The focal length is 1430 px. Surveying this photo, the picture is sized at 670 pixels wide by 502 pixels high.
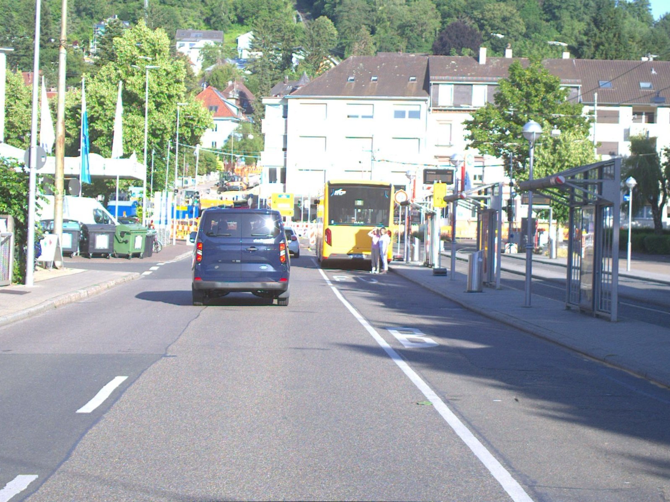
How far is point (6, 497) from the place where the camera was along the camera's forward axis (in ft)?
26.8

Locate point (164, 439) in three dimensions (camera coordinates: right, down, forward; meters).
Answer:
(-1.26, 1.38, 10.58)

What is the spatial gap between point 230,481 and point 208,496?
466 millimetres

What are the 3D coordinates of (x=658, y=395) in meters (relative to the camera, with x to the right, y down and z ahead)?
(3.25, 1.44, 14.49)

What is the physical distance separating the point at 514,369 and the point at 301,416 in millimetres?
5136

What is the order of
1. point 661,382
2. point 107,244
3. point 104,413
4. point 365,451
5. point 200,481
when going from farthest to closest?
1. point 107,244
2. point 661,382
3. point 104,413
4. point 365,451
5. point 200,481

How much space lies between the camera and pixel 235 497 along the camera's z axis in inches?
328

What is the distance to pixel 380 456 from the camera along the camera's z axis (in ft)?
32.0

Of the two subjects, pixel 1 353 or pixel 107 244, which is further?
pixel 107 244

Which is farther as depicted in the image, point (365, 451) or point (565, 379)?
point (565, 379)

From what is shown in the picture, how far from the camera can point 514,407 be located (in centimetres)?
1289

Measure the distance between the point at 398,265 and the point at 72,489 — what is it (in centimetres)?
4156

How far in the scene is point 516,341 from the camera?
68.7 ft

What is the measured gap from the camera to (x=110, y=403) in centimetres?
1269

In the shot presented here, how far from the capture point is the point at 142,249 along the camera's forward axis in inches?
2396

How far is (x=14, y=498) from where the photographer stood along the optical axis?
818 cm

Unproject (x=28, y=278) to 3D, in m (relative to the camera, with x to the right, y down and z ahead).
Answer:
(-7.36, 0.66, 34.32)

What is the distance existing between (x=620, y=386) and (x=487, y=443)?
16.9 ft

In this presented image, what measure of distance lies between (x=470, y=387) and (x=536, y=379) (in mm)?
1390

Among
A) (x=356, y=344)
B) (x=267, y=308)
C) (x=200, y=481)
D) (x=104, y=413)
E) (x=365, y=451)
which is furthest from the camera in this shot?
(x=267, y=308)

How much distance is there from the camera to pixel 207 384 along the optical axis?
1439 centimetres

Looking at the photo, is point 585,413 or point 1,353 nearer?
point 585,413

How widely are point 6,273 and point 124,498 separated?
2513 cm
